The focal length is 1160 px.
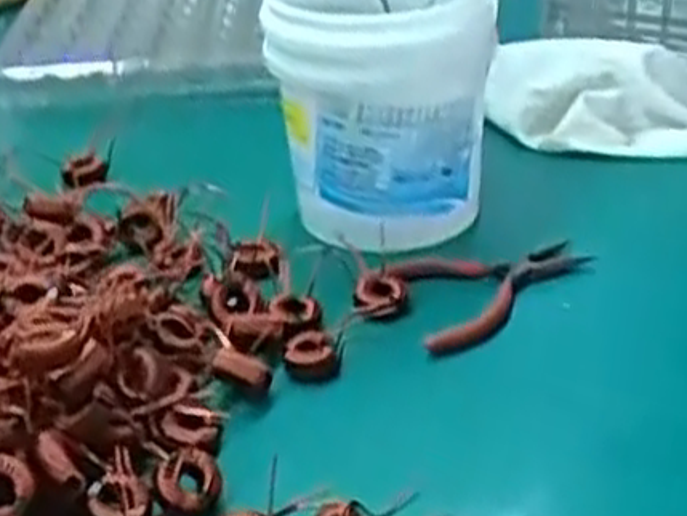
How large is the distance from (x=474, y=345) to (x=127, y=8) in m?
0.493

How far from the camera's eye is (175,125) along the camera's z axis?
0.745 m

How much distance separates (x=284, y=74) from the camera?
0.617 metres

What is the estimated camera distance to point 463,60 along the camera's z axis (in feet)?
1.988

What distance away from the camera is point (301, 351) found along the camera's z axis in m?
0.548

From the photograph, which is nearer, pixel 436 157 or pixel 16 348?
pixel 16 348

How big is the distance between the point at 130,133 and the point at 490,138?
0.231 m

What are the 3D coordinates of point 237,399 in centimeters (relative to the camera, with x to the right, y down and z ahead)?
(-4.9, 6.6, 54.0)

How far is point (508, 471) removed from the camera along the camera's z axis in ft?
1.726

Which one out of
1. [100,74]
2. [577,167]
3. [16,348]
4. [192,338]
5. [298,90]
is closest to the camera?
[16,348]

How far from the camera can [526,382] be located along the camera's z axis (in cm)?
56.5

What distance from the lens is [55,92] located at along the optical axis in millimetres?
813

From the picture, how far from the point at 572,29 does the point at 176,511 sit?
0.468 meters

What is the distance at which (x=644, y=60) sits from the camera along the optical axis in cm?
75.8

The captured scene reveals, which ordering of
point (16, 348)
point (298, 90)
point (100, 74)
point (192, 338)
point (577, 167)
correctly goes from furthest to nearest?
point (100, 74) > point (577, 167) > point (298, 90) > point (192, 338) > point (16, 348)

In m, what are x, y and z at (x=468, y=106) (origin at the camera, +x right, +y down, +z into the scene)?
(0.068, -0.082, 0.631)

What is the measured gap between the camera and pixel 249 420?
53.9 centimetres

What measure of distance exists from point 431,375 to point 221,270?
0.455 feet

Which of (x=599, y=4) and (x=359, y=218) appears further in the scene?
(x=599, y=4)

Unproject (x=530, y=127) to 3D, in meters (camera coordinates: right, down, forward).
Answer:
(0.122, -0.085, 0.754)

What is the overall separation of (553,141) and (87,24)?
384mm

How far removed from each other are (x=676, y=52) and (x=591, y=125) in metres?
0.078

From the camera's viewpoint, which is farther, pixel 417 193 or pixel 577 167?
pixel 577 167
